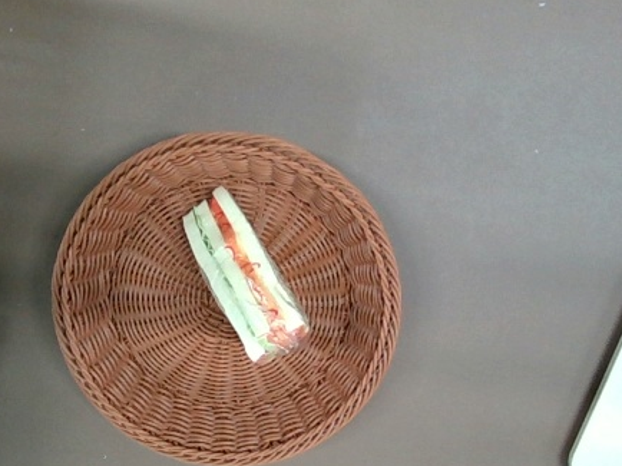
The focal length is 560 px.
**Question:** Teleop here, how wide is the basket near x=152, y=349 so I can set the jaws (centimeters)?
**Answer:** Roughly 29.3 centimeters.

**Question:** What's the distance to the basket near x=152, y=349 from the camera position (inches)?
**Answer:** I'd estimate 20.5 inches.

